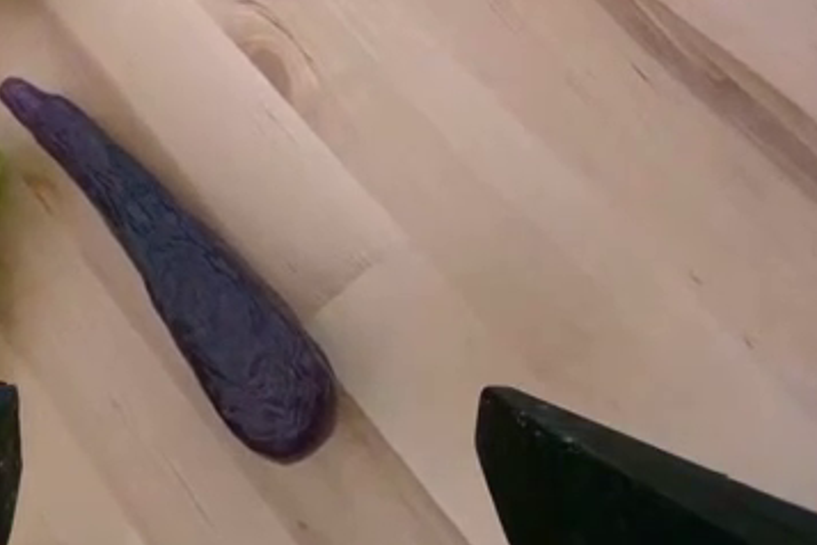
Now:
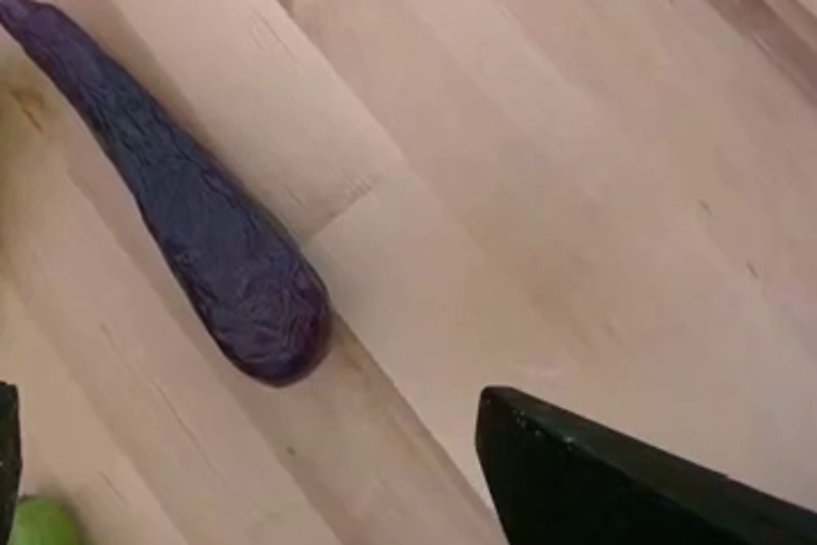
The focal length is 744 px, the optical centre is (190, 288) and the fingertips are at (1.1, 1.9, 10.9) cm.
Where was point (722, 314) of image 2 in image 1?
[722, 385]
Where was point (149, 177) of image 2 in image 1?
[157, 259]
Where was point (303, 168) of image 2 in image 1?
[305, 249]
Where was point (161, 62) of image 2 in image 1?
[167, 149]
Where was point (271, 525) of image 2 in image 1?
out of view
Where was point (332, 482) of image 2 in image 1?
out of view
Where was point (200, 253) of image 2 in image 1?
[206, 332]
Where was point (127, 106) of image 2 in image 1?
[135, 191]
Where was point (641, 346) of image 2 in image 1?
[645, 418]
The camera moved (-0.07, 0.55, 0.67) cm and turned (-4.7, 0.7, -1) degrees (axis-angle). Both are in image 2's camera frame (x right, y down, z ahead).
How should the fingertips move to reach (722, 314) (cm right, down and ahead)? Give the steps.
Same point in image 1: (722, 385)
Lens distortion: small
Without the rotation = (722, 385) rotated by (4.7, -0.7, 1) degrees = (703, 332)
Parallax in x = 703 - 722 = -19 px
Pixels from centre = 703 - 190 = 513 px
Depth = (focal length * move right - pixels from centre * move ahead) / parallax = (744 * (-0.07) - 513 * 0.67) / (-19) = (-52.08 - 343.71) / (-19) = -395.79 / (-19) = 20.8 cm
Right of the camera ≈ 15.1 cm
Down from the camera ≈ 0.8 cm
Offset = (right, down, depth) - fingertips = (15.1, 0.8, 20.8) - (1.1, 1.9, 10.9) = (14.0, -1.1, 9.9) cm
Would the fingertips close on that exact spot? no
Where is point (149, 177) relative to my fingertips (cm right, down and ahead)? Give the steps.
Same point in image 1: (157, 259)
Lens distortion: small
Without the rotation = (157, 259) rotated by (4.7, -0.7, 1) degrees = (149, 197)
Parallax in y = 197 - 177 = 20 px
Pixels from centre = 197 - 288 = -91 px
Depth = (focal length * move down - pixels from centre * move ahead) / parallax = (744 * 0.55 - (-91) * 0.67) / 20 = (409.2 - (-60.97)) / 20 = 470.17 / 20 = 23.5 cm
Right of the camera = (x - centre x) * depth / focal length = (149 - 190) * 23.5 / 744 = -1.3 cm
Down from the camera = (y - centre y) * depth / focal length = (177 - 288) * 23.5 / 744 = -3.5 cm
Offset = (right, down, depth) - fingertips = (-1.3, -3.5, 23.5) - (1.1, 1.9, 10.9) = (-2.4, -5.4, 12.6) cm
Would the fingertips close on that exact spot? no
